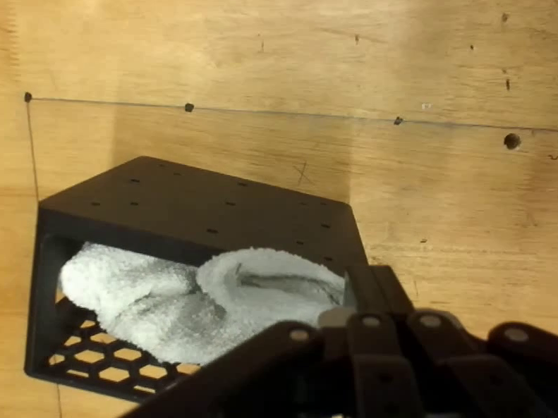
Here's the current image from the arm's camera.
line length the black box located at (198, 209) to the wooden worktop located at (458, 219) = 17.1 centimetres
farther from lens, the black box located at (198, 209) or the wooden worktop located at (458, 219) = the wooden worktop
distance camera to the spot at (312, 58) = 30.9 centimetres
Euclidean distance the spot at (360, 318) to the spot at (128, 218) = 12.0 centimetres
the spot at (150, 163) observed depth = 31.1 centimetres
